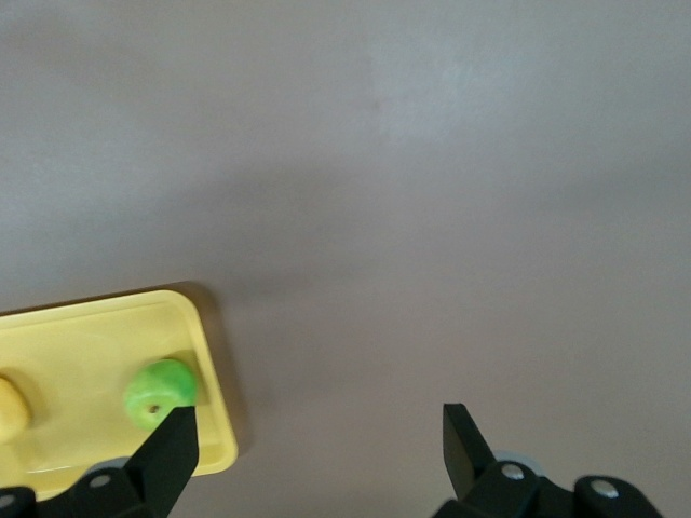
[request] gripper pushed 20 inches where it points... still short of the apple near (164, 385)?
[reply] no
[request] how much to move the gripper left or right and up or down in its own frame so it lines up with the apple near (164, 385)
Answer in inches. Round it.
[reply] 8 inches left, then 5 inches down
